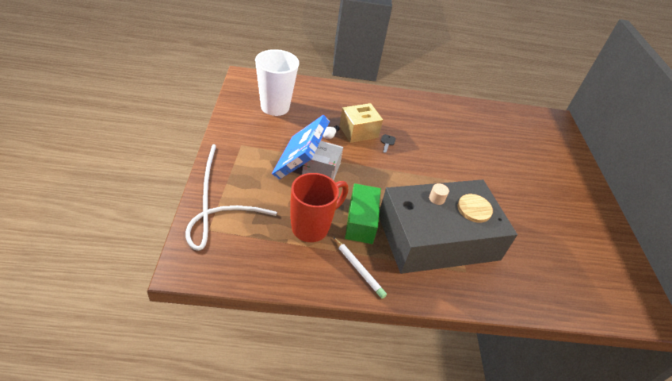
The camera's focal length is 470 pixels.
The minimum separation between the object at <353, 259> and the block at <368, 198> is 1.3 cm.
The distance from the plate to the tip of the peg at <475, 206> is 0.7 cm.
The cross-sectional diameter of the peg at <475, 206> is 5.3 cm.
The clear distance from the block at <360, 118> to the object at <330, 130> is 1.1 cm.
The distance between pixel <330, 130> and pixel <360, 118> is 6.2 cm.
